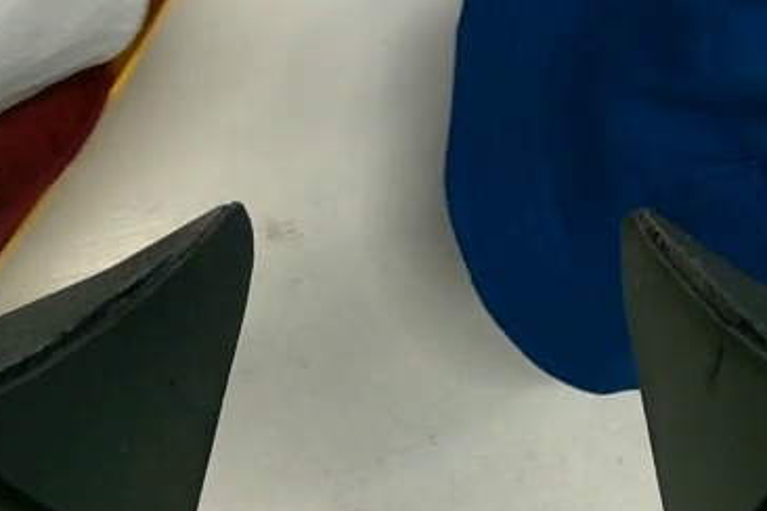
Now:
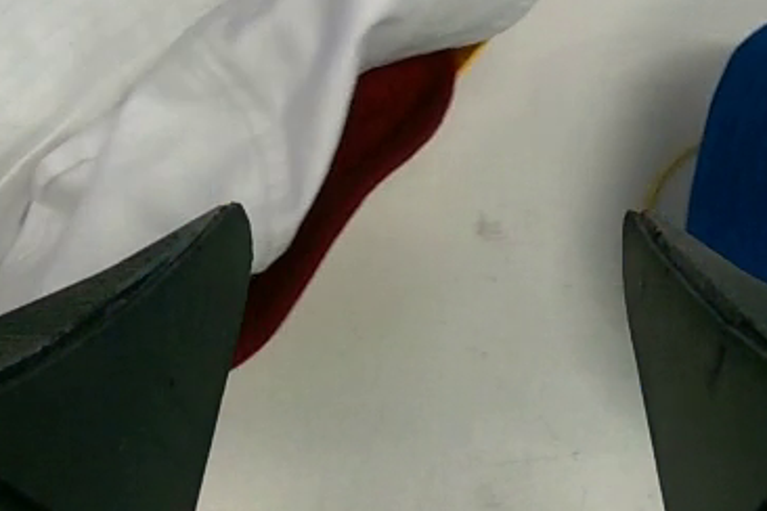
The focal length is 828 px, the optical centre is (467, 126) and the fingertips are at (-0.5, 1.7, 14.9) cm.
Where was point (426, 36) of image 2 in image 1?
[14, 65]
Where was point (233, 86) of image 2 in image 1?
out of view
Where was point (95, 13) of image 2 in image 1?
out of view
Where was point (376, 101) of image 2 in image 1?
[21, 147]
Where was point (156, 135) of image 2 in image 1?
out of view
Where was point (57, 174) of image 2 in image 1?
out of view
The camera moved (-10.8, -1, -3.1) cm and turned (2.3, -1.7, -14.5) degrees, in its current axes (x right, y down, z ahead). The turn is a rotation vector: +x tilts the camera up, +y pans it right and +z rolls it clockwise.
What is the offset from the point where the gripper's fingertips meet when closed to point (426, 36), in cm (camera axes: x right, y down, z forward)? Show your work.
Match in image 1: (14, 65)
Lens distortion: small
Corrected for the turn = (14, 65) rotated by (-2.3, 1.7, 14.5) degrees = (72, -7)
Disparity in x = 72 - 426 = -354 px
Pixels from centre = 72 - 467 = -395 px
Depth = (focal length * move right - pixels from centre * move ahead) / disparity = (828 * (-10.8) - (-395) * (-3.1)) / (-354) = (-8942.4 - 1224.5) / (-354) = -10166.9 / (-354) = 28.7 cm
Right of the camera = (x - centre x) * depth / focal length = (426 - 467) * 28.7 / 828 = -1.4 cm
Down from the camera = (y - centre y) * depth / focal length = (36 - 126) * 28.7 / 828 = -3.1 cm
From the fingertips = (right, down, depth) - fingertips = (-1.4, -3.1, 28.7) - (-0.5, 1.7, 14.9) = (-0.9, -4.8, 13.8) cm
Would closing now pinch that exact spot? no
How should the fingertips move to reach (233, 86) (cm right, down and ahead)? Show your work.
Match in image 1: out of view, so can't triangulate
Depth by eye: about 25.6 cm
Right of the camera = (x - centre x) * depth / focal length = (233 - 467) * 25.6 / 828 = -7.2 cm
Down from the camera = (y - centre y) * depth / focal length = (86 - 126) * 25.6 / 828 = -1.2 cm
From the fingertips = (right, down, depth) - fingertips = (-7.2, -1.2, 25.6) - (-0.5, 1.7, 14.9) = (-6.7, -2.9, 10.7) cm
Would closing now pinch that exact spot? no
